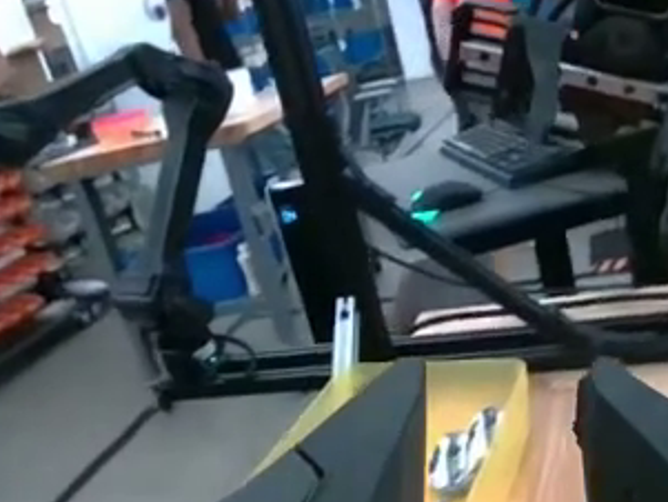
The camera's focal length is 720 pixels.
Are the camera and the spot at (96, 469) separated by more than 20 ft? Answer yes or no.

no

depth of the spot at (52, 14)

15.1 ft

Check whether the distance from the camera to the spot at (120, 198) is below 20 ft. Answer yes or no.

yes

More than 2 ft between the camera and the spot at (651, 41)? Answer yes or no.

no

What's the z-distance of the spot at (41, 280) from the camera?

13.3 ft

